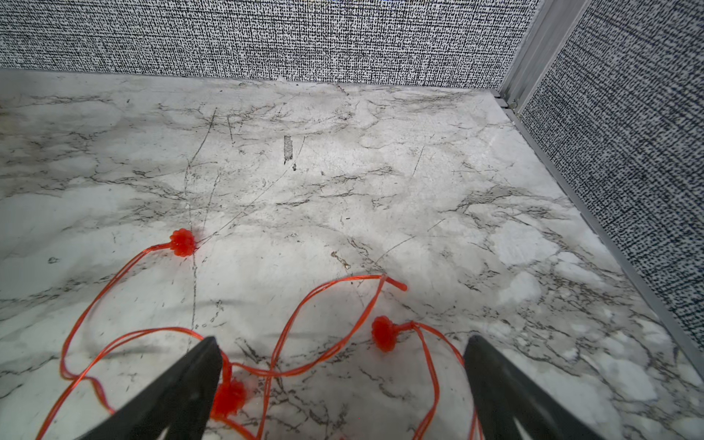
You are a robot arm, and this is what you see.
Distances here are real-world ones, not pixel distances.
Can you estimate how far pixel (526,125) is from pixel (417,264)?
About 35.5cm
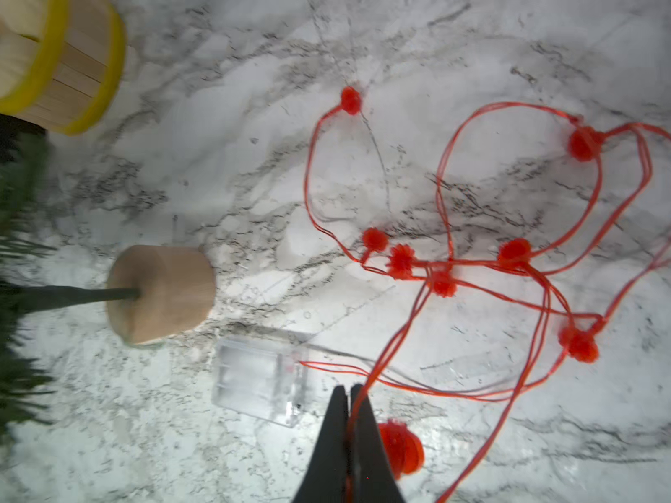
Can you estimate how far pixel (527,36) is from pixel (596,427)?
About 23.8cm
